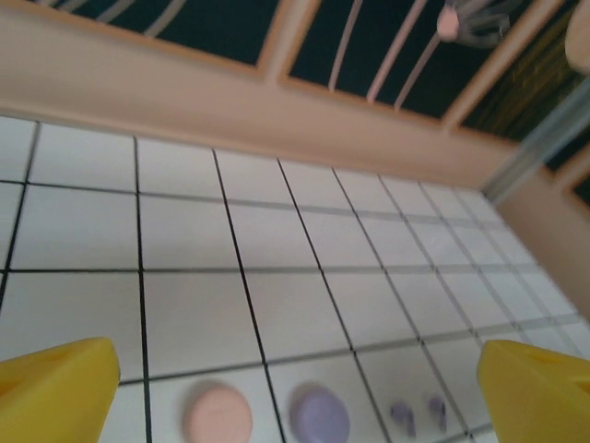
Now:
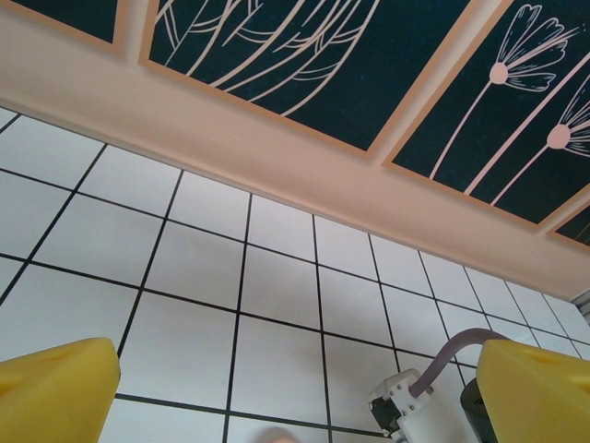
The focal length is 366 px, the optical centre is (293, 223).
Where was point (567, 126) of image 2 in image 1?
[454, 7]
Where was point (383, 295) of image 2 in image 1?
[303, 221]
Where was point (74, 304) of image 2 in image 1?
out of view
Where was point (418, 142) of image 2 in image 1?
[309, 48]
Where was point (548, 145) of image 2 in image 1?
[440, 34]
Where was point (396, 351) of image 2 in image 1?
[324, 273]
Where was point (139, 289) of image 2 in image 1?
[4, 271]
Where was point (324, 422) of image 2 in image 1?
[259, 359]
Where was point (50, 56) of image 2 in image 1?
out of view
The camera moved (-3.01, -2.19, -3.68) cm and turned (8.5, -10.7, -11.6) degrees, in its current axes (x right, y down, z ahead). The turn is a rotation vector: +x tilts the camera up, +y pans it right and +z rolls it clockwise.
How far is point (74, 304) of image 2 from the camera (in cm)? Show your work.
In image 1: out of view, so can't triangulate
Depth ≈ 31.8 cm
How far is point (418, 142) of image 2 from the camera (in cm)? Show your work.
In image 1: (309, 48)
Lens distortion: small
Corrected for the turn = (309, 48) rotated by (-8.5, 10.7, 11.6) degrees = (405, 119)
Disparity in y = 119 − 142 = -23 px
Pixels from centre = 119 − 223 = -104 px
Depth = (focal length × move down − pixels from centre × move ahead) ÷ disparity = (366 × (-2.19) − (-104) × (-3.68)) ÷ (-23) = (-801.54 − 382.72) ÷ (-23) = -1184.26 ÷ (-23) = 51.5 cm
